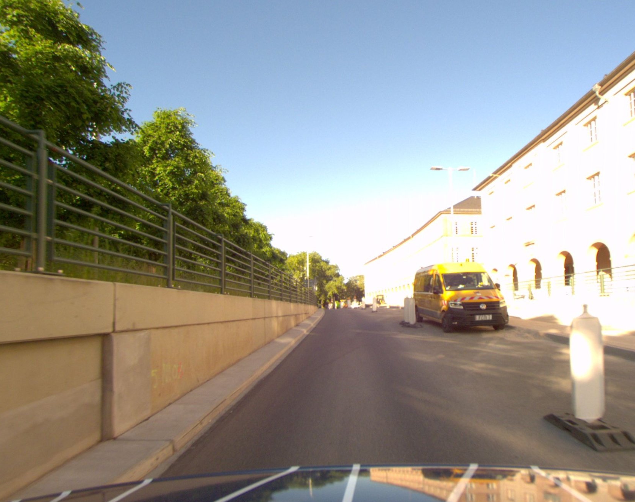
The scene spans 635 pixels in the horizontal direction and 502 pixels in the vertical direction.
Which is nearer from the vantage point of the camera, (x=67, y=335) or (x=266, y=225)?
(x=67, y=335)

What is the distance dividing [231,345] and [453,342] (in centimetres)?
638

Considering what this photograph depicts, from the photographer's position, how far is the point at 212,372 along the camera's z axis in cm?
592

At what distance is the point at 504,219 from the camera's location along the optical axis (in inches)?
1280

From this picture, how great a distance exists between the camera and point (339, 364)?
770 cm

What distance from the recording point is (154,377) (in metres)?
4.23

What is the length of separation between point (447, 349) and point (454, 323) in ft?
6.66

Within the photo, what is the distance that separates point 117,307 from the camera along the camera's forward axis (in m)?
3.78

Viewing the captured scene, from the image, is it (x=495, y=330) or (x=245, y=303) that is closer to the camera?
(x=245, y=303)

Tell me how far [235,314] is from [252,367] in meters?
1.15

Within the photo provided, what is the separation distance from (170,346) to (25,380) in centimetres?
189

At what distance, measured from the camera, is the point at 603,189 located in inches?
803

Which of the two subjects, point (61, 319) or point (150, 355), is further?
point (150, 355)

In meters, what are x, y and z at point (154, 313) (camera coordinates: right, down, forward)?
(-1.93, 0.78, 4.42)

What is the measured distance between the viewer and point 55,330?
119 inches

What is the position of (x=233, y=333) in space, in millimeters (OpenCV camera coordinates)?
(-1629, 1650, 7007)

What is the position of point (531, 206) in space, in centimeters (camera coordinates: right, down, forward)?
(1832, -379, 2807)

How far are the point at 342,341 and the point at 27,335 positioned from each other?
917 cm

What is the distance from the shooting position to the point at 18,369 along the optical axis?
2801 millimetres

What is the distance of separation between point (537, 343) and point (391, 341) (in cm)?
407

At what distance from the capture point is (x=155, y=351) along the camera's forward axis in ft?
14.3

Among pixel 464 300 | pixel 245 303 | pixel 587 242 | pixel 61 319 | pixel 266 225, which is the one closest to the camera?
pixel 61 319

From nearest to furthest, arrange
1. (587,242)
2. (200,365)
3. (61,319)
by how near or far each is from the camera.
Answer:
(61,319), (200,365), (587,242)
